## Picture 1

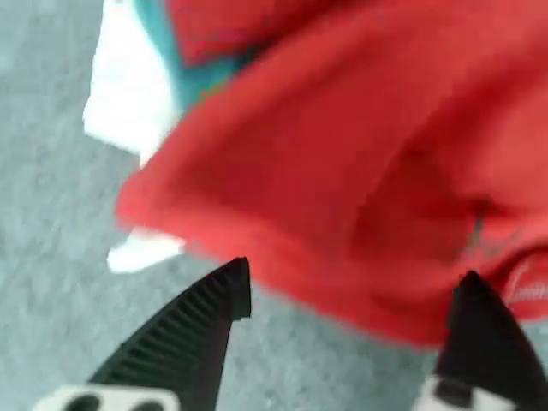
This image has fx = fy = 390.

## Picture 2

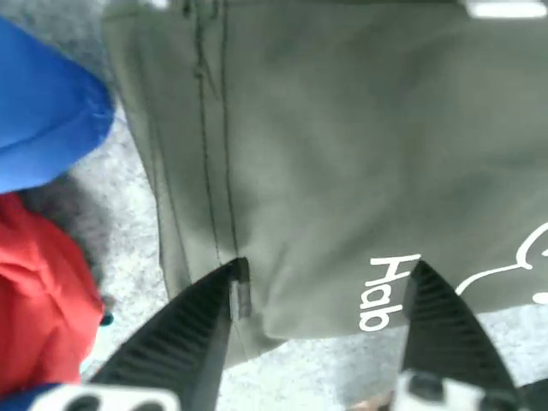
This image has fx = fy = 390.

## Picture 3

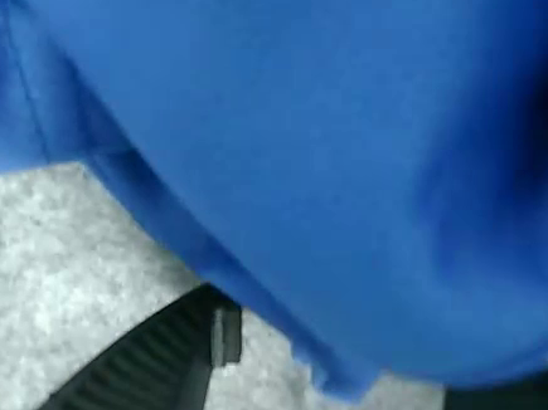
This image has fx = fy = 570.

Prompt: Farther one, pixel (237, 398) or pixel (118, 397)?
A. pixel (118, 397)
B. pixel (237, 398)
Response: B.

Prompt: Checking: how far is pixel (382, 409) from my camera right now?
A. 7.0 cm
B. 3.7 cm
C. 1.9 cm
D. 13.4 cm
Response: D.

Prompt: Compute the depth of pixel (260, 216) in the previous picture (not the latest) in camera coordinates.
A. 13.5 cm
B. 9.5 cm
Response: A.

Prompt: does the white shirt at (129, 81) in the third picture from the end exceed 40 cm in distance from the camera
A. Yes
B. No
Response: B.

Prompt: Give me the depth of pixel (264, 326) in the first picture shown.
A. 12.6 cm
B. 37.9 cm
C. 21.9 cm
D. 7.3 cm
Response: C.

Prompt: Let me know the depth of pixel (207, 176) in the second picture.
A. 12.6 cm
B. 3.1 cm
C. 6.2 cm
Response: A.

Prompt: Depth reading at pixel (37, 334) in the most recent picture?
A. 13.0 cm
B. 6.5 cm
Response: A.

